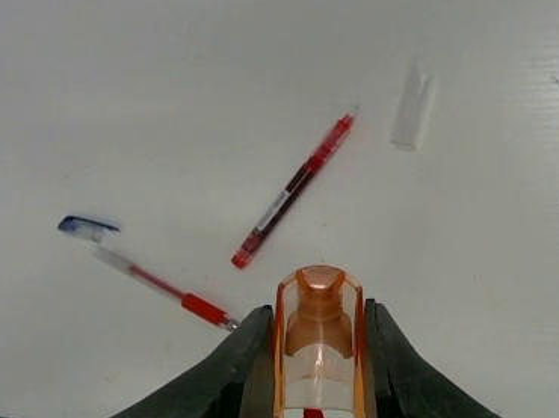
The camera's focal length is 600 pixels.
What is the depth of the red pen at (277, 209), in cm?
36.7
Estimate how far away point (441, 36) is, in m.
0.333
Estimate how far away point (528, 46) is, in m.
0.317
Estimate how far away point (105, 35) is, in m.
0.412
